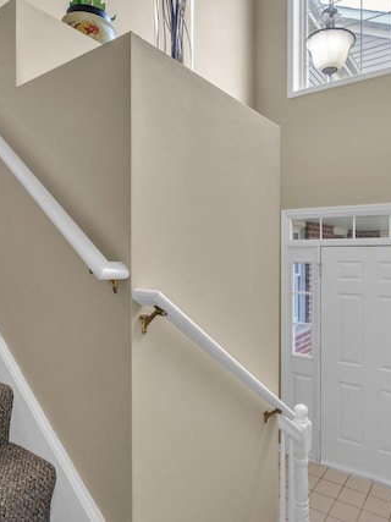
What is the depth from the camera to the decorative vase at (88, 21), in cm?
150.0
